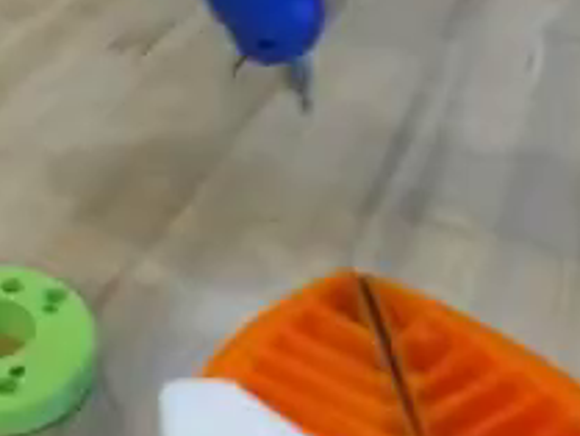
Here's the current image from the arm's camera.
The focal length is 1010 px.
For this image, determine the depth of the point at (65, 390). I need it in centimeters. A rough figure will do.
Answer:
37 cm
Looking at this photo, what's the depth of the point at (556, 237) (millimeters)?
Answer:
552 mm
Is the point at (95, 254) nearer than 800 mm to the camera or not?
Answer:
yes
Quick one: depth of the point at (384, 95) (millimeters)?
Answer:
662 mm
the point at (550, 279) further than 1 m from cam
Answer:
no
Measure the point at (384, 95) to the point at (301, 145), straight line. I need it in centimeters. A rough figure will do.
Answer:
9 cm
